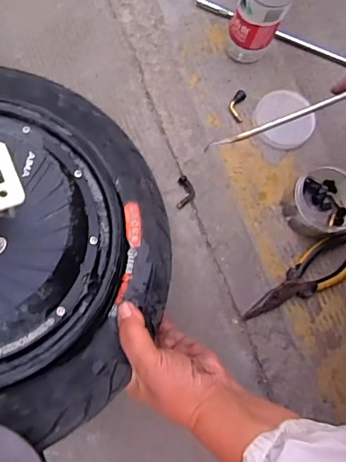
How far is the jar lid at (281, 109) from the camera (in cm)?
64.2
